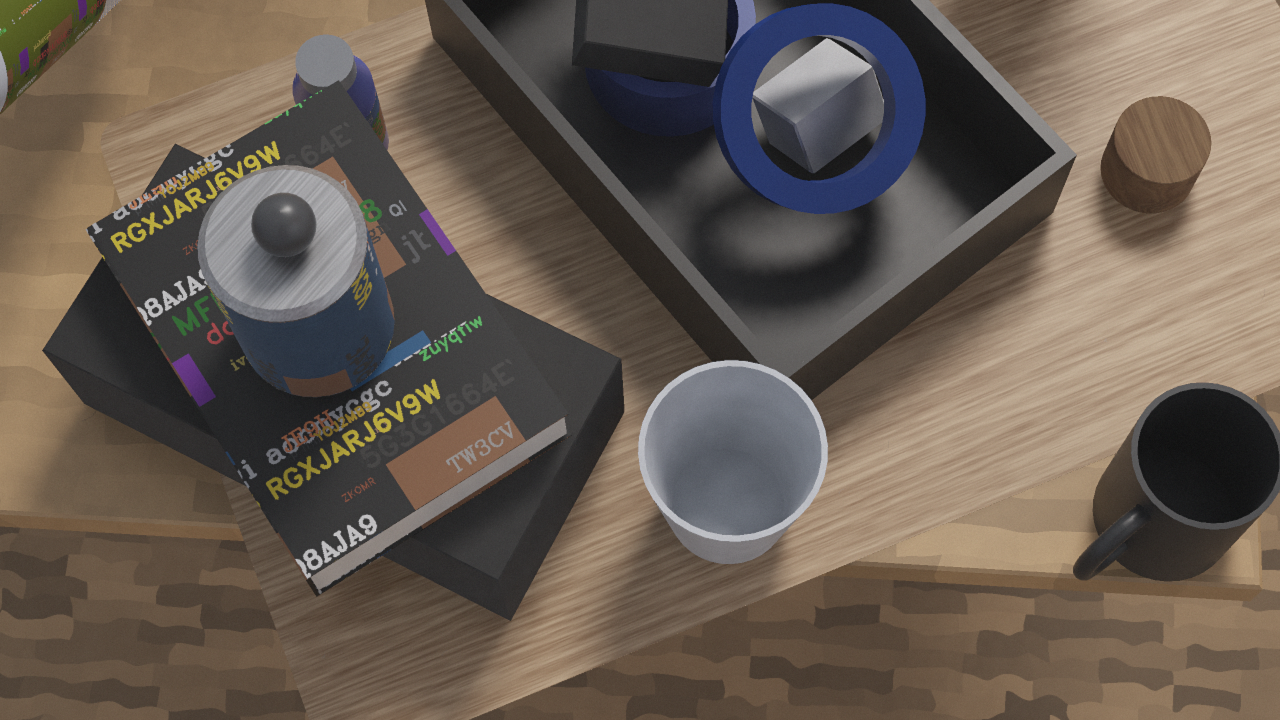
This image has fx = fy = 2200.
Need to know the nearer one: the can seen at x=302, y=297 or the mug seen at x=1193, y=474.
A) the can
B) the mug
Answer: A)
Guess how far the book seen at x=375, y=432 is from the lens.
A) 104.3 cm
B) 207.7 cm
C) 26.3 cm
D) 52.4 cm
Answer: A)
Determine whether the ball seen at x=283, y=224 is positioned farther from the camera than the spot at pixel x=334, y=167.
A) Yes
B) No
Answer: B)
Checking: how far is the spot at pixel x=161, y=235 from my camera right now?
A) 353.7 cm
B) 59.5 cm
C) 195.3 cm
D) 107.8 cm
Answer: D)
